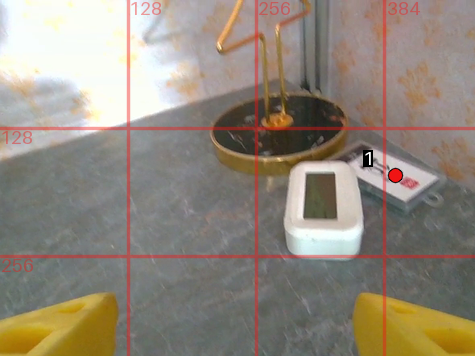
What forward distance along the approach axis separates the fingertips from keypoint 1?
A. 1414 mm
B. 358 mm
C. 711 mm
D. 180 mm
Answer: D.
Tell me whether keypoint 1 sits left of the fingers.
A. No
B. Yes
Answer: A.
